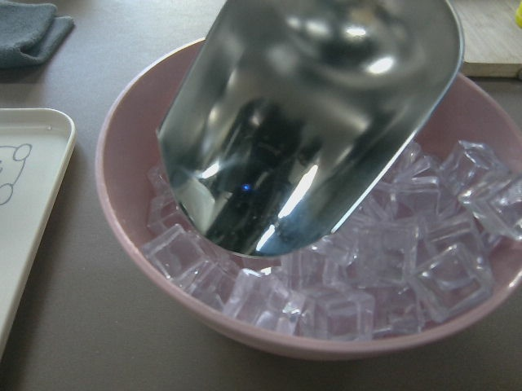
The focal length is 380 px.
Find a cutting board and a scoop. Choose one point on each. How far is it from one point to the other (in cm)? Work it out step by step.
Cutting board: pixel (492, 30), depth ≈ 40.7 cm
Scoop: pixel (303, 97), depth ≈ 16.8 cm
Difference in the image plane ≈ 26.7 cm
Depth difference = 40.7 - 16.8 = 23.9 cm
Total distance = sqrt(difference in the image plane^2 + depth difference^2) = sqrt(26.7^2 + 23.9^2) = 35.8 cm
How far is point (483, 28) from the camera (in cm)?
40.7
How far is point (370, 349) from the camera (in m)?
0.123
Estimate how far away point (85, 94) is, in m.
0.340
